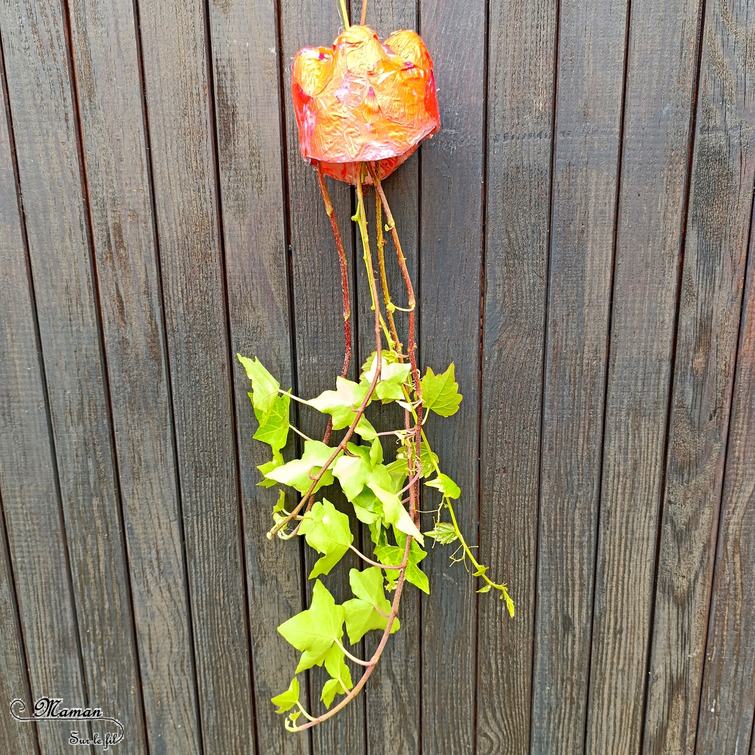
Where along the depth axis is the twisting vine stem at (362, 473), counting from the camera? Answer in meters. Digits only. 0.470
Where along the depth axis is the green ivy leaf at (315, 628), counting from the camera? Answer in meters. Digits only. 0.480
Where along the depth axis is the reddish brown stem at (412, 314), counting from the camera? Answer in meters. Digits only. 0.464
Where along the depth axis is point (219, 572), counting from the camera? Answer in meters. Digits only. 0.557
Where along the depth axis is point (347, 61), counting from the camera? Answer in meters. Digits only. 0.414
Where along the depth axis is point (312, 239), counting from the camera? Answer in meters. Digits only. 0.515
Point (539, 275) is how far from the camera? Answer in meters. Digits only. 0.520
I'd like to know the distance between the reddish brown stem at (412, 314) and the green ivy leaf at (315, 628). Answer in meters. Digits only. 0.210
